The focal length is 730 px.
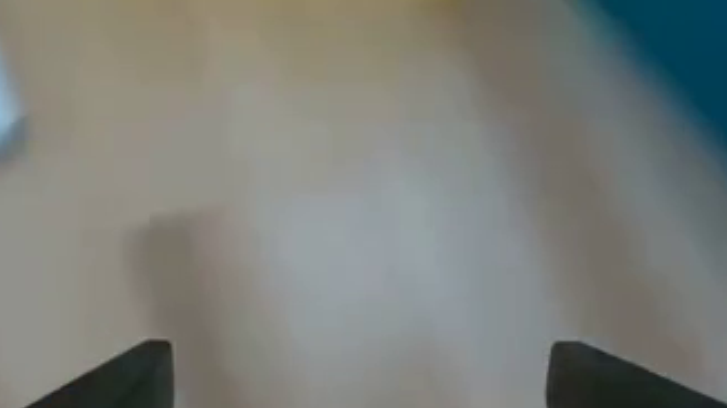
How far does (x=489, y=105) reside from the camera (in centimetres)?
27.1

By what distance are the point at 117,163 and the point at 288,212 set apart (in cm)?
6.0

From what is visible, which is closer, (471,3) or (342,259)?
(342,259)

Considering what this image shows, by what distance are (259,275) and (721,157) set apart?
177 millimetres

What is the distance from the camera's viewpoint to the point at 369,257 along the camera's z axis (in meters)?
0.243

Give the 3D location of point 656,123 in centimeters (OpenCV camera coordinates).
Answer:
(10.8, -2.9, 28.1)

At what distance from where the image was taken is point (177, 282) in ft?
0.748

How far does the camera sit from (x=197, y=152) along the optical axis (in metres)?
0.244

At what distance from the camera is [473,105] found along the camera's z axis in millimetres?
270

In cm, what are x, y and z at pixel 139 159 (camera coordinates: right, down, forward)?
(-7.6, -1.5, 23.9)

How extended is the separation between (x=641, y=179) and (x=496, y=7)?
0.084m

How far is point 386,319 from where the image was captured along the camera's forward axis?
237mm

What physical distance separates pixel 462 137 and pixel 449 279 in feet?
0.174

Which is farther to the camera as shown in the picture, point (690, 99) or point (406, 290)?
point (690, 99)

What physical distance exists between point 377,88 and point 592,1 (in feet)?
0.297

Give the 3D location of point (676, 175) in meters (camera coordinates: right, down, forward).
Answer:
(0.113, -0.010, 0.276)

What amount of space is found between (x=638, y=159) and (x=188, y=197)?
16.3cm

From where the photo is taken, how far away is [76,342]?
0.708ft

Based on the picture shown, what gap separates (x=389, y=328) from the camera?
0.775 feet

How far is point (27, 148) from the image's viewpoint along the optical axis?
23.3 cm

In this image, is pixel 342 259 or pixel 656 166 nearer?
pixel 342 259
